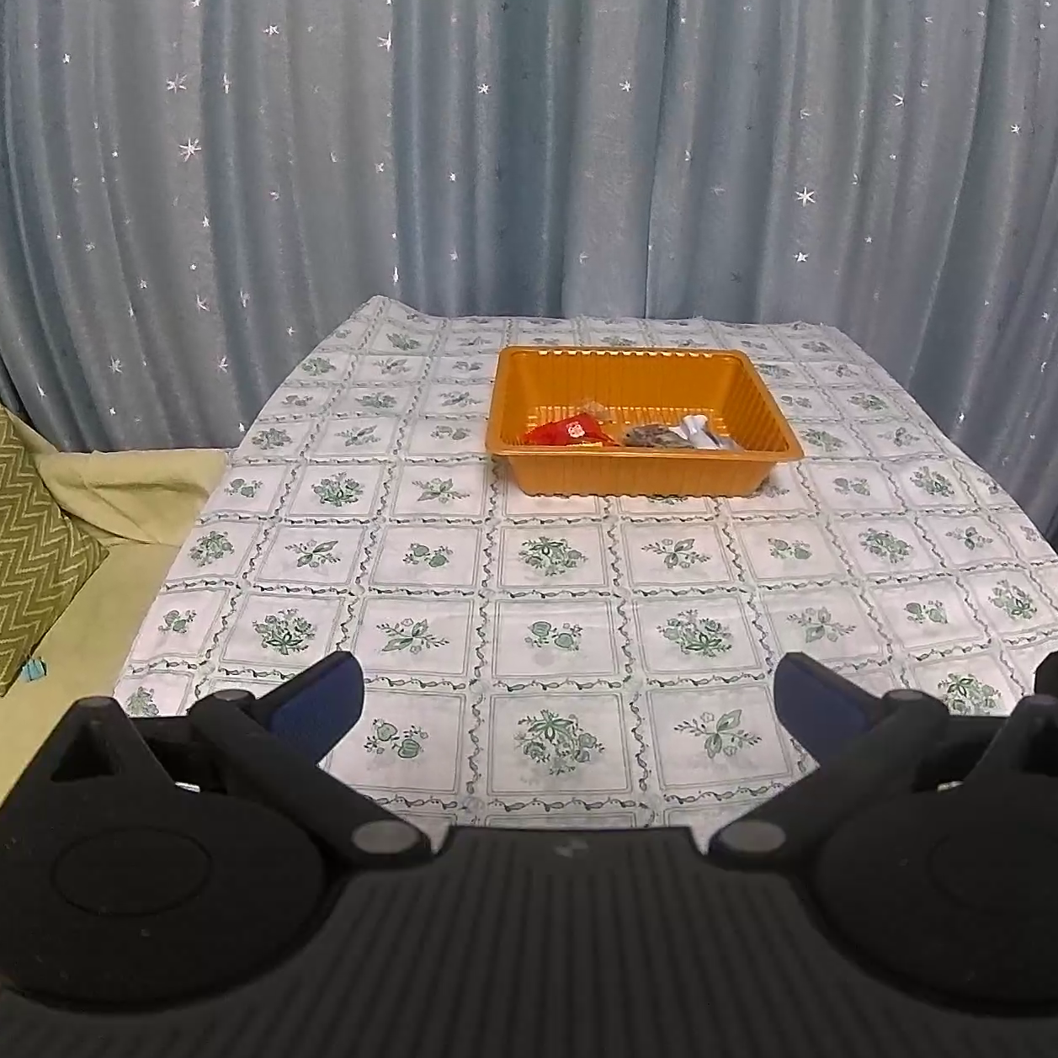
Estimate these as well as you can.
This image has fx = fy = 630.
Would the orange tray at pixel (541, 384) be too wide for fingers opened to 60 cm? No
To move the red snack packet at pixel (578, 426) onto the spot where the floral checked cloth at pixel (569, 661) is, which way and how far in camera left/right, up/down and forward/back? Left by 0.9 cm, down by 18.4 cm and back by 19.3 cm
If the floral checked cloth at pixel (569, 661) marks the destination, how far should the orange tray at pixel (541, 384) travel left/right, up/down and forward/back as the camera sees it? Right by 3.0 cm, down by 23.9 cm and back by 25.9 cm
